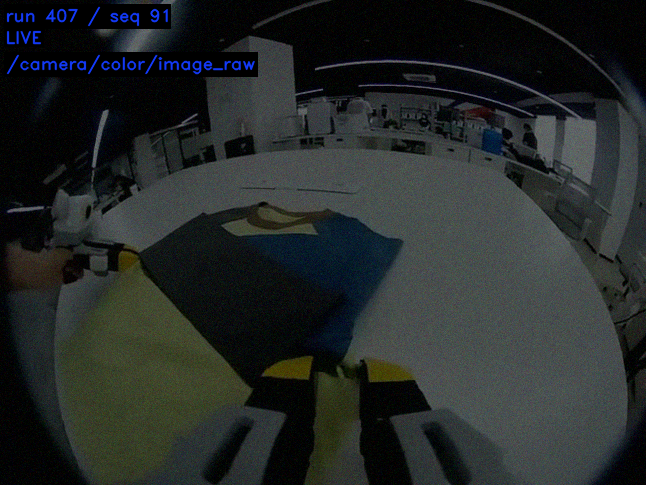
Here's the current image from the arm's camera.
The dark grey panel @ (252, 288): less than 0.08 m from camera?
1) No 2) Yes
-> 1) No
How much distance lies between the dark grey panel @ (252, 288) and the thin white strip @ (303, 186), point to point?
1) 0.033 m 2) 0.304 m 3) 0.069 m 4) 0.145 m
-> 2) 0.304 m
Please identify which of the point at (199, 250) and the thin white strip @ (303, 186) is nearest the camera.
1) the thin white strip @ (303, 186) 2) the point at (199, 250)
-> 2) the point at (199, 250)
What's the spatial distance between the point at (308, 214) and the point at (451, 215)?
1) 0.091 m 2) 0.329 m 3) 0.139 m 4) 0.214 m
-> 4) 0.214 m
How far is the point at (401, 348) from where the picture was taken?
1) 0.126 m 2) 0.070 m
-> 1) 0.126 m
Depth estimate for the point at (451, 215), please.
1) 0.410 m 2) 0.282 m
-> 2) 0.282 m
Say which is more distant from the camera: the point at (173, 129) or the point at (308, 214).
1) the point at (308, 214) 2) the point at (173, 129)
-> 2) the point at (173, 129)
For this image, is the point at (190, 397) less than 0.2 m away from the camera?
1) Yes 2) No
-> 1) Yes
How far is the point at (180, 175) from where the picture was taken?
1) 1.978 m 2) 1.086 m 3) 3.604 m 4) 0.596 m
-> 2) 1.086 m
